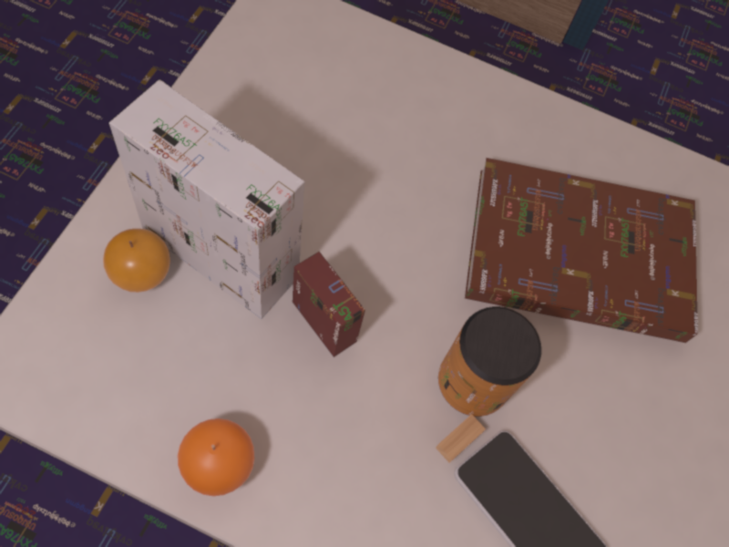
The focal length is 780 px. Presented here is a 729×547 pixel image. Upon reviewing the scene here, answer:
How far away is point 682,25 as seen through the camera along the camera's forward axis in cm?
226.9

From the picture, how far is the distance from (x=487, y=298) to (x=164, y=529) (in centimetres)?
100.7

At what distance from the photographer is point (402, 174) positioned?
2.904 ft

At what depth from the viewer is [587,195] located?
2.844 ft

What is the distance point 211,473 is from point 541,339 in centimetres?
36.2

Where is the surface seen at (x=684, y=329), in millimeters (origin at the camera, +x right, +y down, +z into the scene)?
(330, 58, 807)

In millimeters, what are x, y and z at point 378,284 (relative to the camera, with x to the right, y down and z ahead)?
(15, 12, 823)

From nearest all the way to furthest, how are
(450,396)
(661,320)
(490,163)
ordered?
(450,396)
(661,320)
(490,163)

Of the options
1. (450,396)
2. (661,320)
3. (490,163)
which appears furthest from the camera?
(490,163)

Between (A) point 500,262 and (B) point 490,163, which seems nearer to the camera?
(A) point 500,262

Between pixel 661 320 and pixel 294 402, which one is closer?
pixel 294 402

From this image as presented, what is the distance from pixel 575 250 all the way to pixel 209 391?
1.336ft

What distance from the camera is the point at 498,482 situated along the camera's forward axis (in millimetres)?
738

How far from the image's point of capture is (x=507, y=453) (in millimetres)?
751

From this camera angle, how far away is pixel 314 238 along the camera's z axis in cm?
83.9

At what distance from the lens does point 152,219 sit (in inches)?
30.40

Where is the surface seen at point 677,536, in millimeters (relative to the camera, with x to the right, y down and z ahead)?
(296, 249, 741)

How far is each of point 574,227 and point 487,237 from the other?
0.099 meters

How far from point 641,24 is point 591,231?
165.3 cm

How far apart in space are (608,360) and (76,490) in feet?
3.791

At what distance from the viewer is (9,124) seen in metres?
1.894

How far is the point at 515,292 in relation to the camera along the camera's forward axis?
80.6 cm

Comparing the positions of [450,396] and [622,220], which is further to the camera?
[622,220]
